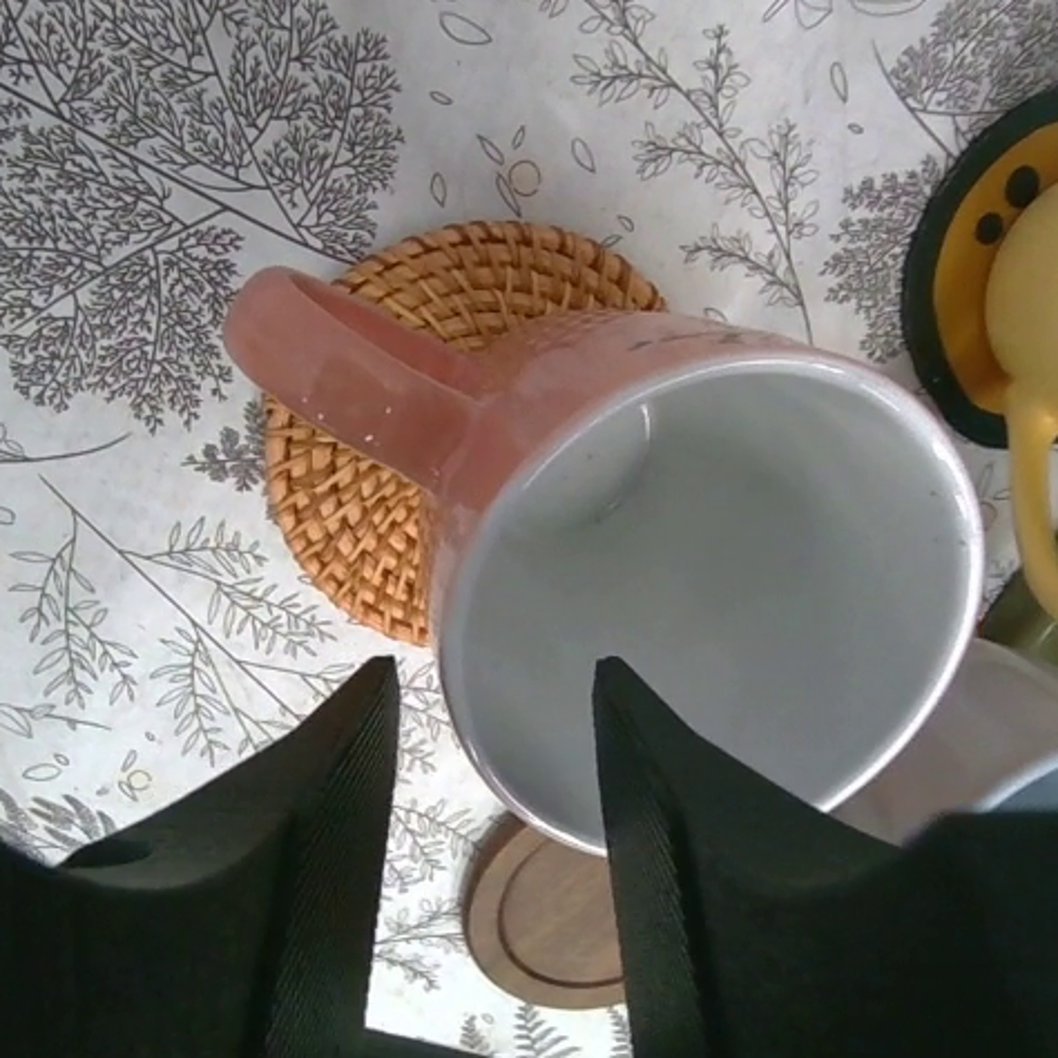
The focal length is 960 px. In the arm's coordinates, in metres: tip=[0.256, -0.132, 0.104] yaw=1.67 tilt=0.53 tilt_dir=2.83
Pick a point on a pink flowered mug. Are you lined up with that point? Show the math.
Pink flowered mug: at (701, 501)
Where the gripper would land: (419, 482)
Gap right in the image ≈ 0.051 m
Gap up in the image ≈ 0.009 m
Image right, in the arm's axes = (cos(yaw), sin(yaw)) = (cos(1.67), sin(1.67)) = (-0.099, 0.995)
Image up, in the arm's axes = (-sin(yaw), cos(yaw)) = (-0.995, -0.099)
Move = gap right × image right + gap up × image up = 0.051 × (-0.099, 0.995) + 0.009 × (-0.995, -0.099) = (-0.014, 0.050) m
Target = tip + move = (0.256, -0.132) + (-0.014, 0.050) = (0.242, -0.082) m
Distance to move = √((-0.014)² + 0.050²) = 0.052 m
Lined up (within 0.02 m)? 0.052 ≥ 0.02, so no
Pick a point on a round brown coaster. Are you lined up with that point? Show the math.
Round brown coaster: at (478, 277)
Where the gripper would land: (419, 482)
Gap right in the image ≈ 0.014 m
Gap up in the image ≈ 0.048 m
Image right, in the arm's axes = (cos(yaw), sin(yaw)) = (cos(1.67), sin(1.67)) = (-0.099, 0.995)
Image up, in the arm's axes = (-sin(yaw), cos(yaw)) = (-0.995, -0.099)
Move = gap right × image right + gap up × image up = 0.014 × (-0.099, 0.995) + 0.048 × (-0.995, -0.099) = (-0.049, 0.009) m
Target = tip + move = (0.256, -0.132) + (-0.049, 0.009) = (0.207, -0.123) m
Distance to move = √((-0.049)² + 0.009²) = 0.050 m
Lined up (within 0.02 m)? 0.050 ≥ 0.02, so no
